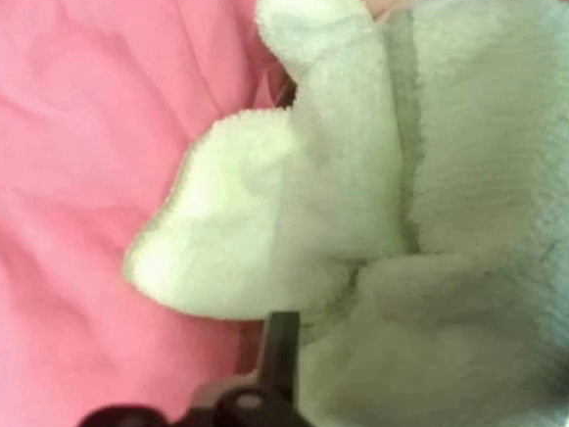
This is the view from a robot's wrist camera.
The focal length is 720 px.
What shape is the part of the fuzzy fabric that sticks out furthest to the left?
It is a rounded flap that narrows to a blunt tip.
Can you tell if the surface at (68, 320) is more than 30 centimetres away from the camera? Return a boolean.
false
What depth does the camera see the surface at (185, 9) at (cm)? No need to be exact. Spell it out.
twenty-four centimetres
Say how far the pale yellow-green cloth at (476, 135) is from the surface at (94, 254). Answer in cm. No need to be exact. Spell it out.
fourteen centimetres
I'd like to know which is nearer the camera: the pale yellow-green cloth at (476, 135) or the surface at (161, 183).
the pale yellow-green cloth at (476, 135)
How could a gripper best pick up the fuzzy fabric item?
Pinch a loose edge or fold of it gently and lift slowly, since it is soft and floppy.
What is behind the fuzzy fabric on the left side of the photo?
Wrinkled pink fabric
